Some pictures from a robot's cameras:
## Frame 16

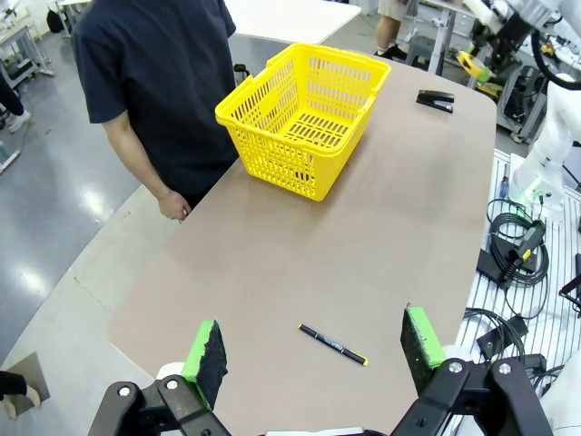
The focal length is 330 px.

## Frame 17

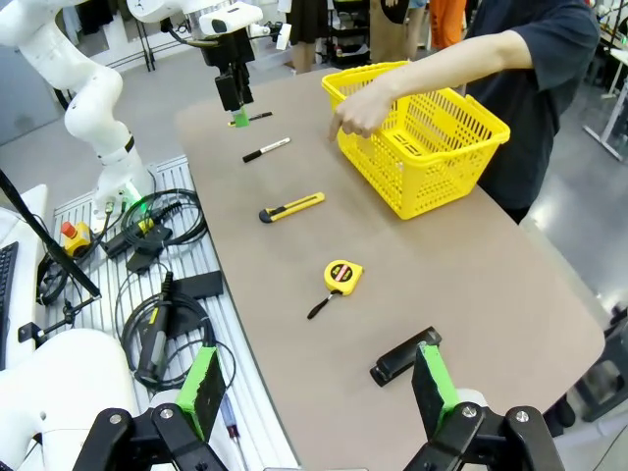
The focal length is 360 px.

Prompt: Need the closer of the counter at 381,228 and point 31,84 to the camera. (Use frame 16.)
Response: The counter at 381,228

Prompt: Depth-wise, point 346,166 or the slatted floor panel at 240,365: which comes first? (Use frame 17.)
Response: The slatted floor panel at 240,365

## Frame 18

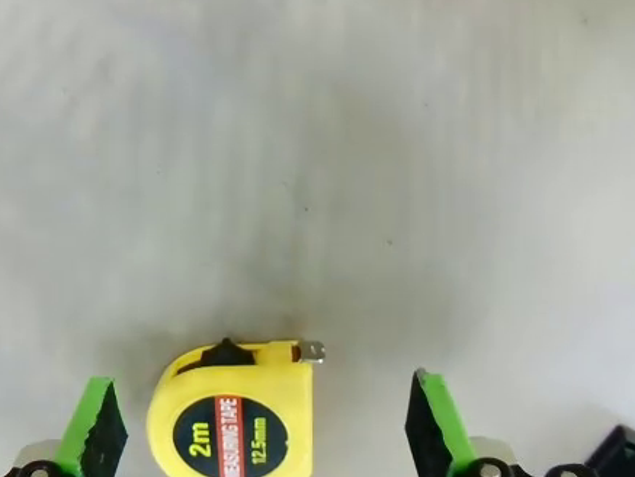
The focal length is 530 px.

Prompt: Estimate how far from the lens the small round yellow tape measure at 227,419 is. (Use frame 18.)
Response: 16.5 cm

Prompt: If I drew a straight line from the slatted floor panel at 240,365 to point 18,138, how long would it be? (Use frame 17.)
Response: 427.4 cm

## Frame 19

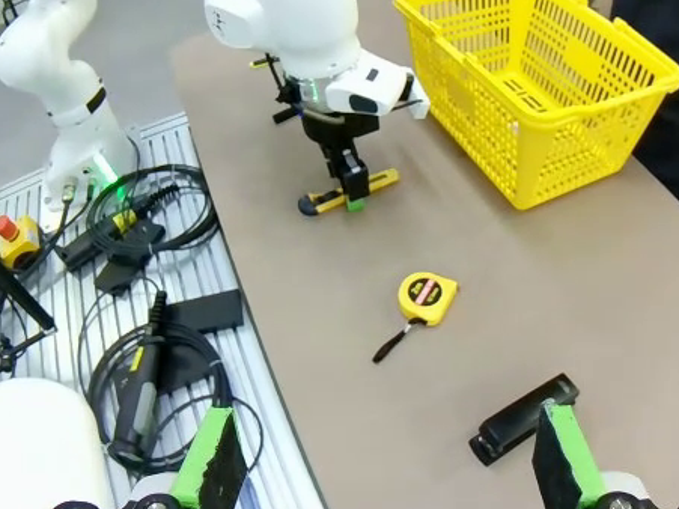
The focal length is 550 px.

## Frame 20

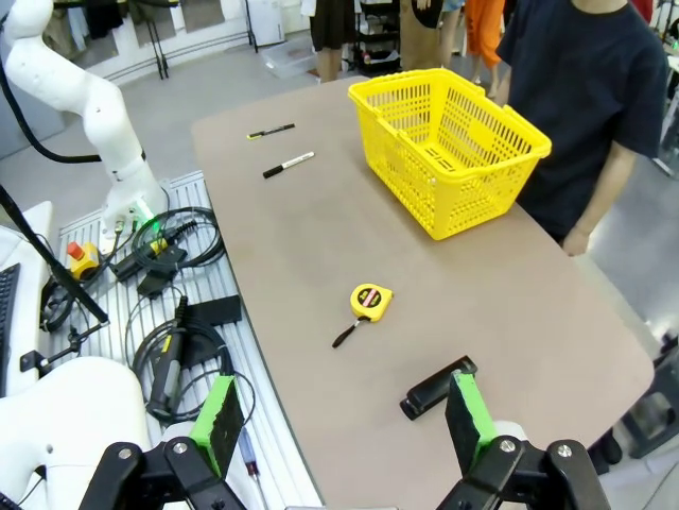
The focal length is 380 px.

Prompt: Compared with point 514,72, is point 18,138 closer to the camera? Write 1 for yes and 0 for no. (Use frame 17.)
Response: 0

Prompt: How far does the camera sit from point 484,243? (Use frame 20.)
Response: 70.0 cm

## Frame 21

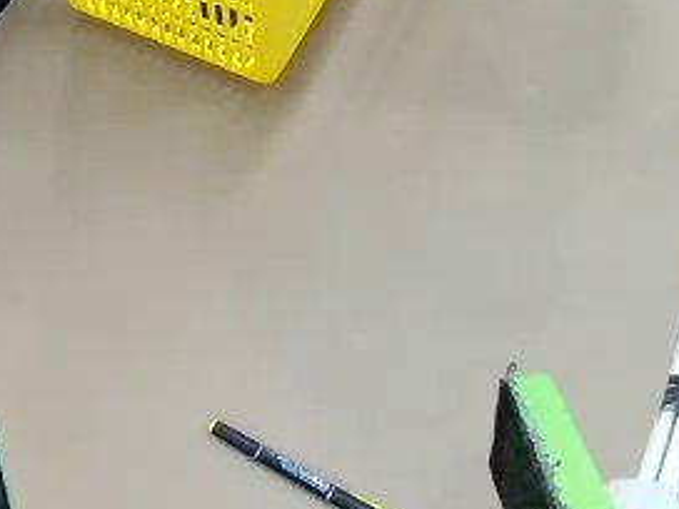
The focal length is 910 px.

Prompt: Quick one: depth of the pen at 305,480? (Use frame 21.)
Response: 55.5 cm

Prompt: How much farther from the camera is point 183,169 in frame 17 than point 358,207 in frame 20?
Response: 29.9 cm

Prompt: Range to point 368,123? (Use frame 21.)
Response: 68.6 cm

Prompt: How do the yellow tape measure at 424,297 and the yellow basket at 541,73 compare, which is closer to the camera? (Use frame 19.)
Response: The yellow tape measure

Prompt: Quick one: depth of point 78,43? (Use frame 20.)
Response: 279.7 cm

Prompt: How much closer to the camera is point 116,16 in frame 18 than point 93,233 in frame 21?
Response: 47.4 cm

